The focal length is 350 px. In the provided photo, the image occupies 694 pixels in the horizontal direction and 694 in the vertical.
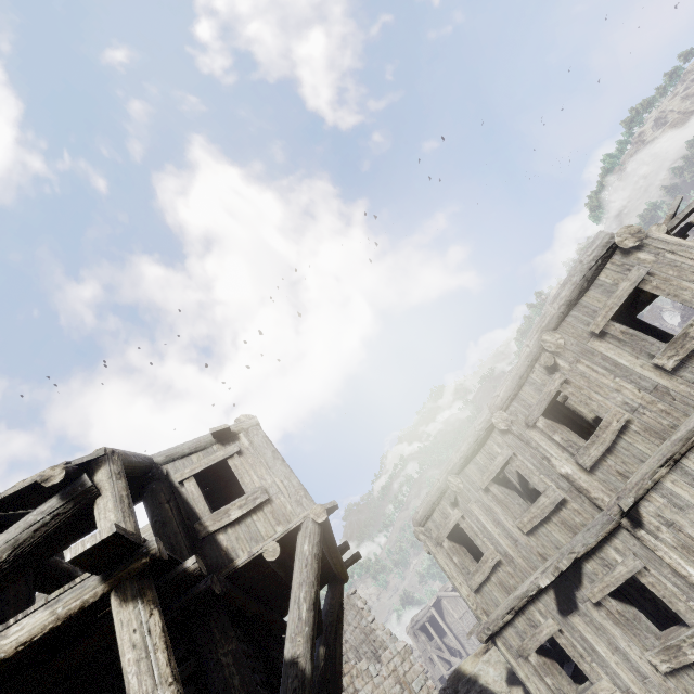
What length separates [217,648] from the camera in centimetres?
508

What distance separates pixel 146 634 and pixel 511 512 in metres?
7.48

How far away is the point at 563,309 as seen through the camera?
7062 mm

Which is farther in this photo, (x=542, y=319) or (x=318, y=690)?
(x=542, y=319)

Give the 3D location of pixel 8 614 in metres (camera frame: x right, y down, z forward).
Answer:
(-5.36, 4.23, 5.49)

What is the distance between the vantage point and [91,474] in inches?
192

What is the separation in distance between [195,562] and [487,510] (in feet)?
22.2

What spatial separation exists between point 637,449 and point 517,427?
6.98ft

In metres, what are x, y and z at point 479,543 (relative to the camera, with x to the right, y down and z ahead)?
(3.31, 4.91, 8.65)

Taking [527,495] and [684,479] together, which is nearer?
[684,479]

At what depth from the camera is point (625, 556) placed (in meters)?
6.46

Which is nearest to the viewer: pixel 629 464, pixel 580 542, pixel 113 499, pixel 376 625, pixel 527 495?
pixel 113 499

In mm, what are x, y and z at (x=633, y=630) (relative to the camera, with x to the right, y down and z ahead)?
(5250, 5190, 6352)

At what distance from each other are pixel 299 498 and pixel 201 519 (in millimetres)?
1863

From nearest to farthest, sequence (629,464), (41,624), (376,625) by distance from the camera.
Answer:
1. (41,624)
2. (629,464)
3. (376,625)

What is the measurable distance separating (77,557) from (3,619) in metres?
3.85

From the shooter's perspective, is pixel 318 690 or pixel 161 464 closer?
pixel 318 690

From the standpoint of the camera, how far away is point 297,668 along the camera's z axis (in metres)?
4.96

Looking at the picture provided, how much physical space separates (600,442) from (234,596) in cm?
725

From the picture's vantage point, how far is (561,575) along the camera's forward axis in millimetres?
7250

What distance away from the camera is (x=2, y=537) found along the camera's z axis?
4195 mm

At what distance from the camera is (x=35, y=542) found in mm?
4215

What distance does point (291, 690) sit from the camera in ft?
15.8
